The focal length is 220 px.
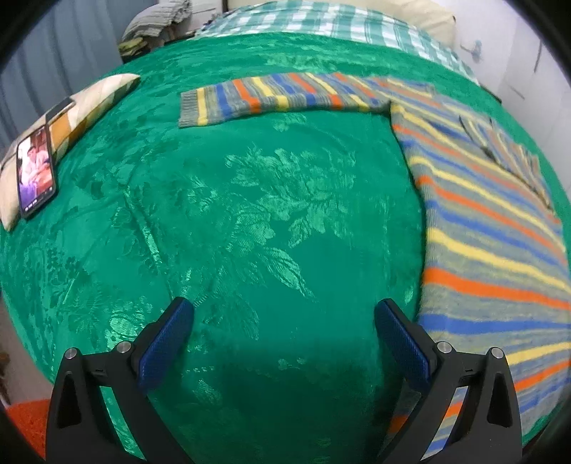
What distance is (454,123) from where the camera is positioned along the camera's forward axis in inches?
8.53

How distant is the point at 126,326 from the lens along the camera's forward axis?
0.093 metres

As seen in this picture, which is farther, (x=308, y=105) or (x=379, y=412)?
(x=308, y=105)

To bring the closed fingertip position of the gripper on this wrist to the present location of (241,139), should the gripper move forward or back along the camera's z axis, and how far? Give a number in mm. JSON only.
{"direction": "forward", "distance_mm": 42}

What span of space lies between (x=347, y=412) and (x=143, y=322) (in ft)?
0.374

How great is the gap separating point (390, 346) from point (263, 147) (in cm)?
16.1

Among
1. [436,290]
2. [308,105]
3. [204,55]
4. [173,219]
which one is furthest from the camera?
[204,55]

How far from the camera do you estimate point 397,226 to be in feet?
0.424

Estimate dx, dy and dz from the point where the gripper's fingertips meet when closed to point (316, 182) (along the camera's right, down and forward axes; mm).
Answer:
(23, -72, 16)

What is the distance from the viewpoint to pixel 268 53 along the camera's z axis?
0.352 metres

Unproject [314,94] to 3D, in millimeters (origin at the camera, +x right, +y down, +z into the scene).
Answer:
(34, -153, 199)

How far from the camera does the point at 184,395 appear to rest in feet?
0.259

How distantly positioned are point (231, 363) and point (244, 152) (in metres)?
0.146

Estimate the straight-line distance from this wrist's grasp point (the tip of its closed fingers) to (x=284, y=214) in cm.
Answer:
4.9

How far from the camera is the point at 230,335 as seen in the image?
0.097 m

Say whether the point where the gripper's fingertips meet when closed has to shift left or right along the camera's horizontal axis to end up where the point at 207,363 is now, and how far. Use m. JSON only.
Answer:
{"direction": "left", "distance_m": 0.036}

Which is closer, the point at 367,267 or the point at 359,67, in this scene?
the point at 367,267

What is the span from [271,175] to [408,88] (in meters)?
0.322

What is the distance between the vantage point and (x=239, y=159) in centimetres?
15.9

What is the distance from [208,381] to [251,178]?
0.128m

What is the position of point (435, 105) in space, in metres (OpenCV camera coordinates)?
(0.244, -0.210, 0.242)

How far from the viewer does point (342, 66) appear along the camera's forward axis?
0.984ft

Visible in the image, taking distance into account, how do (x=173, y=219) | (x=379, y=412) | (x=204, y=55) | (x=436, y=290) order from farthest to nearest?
(x=204, y=55) → (x=173, y=219) → (x=436, y=290) → (x=379, y=412)

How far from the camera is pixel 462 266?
10.8 centimetres

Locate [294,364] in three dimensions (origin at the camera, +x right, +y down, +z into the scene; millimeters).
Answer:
(6, 59, 90)

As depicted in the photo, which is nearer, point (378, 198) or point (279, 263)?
point (279, 263)

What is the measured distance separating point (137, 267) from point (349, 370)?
0.131 meters
